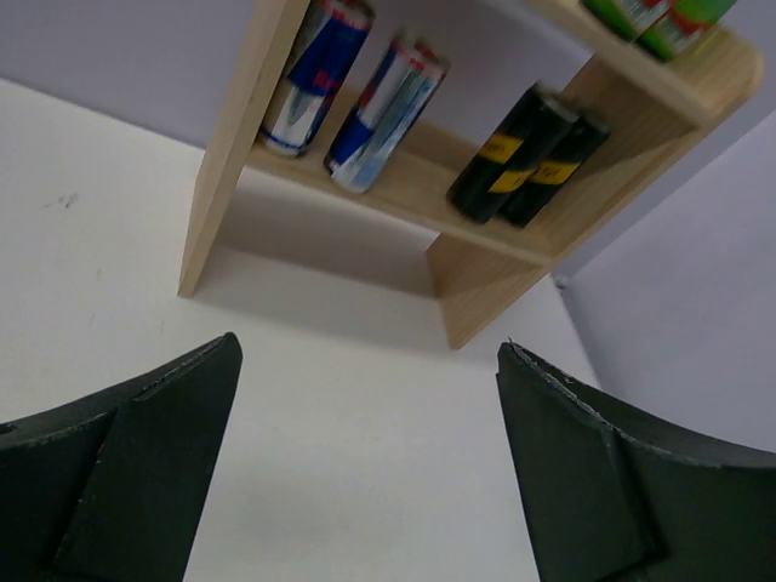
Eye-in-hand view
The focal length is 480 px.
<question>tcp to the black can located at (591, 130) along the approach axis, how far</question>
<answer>34.6 cm more.</answer>
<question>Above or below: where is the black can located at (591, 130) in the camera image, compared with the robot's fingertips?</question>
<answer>The black can located at (591, 130) appears above the robot's fingertips in the camera image.</answer>
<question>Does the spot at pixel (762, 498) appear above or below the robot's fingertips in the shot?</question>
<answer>In the shot, the spot at pixel (762, 498) is below the robot's fingertips.</answer>
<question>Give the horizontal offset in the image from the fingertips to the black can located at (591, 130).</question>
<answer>About 20.5 cm right.</answer>
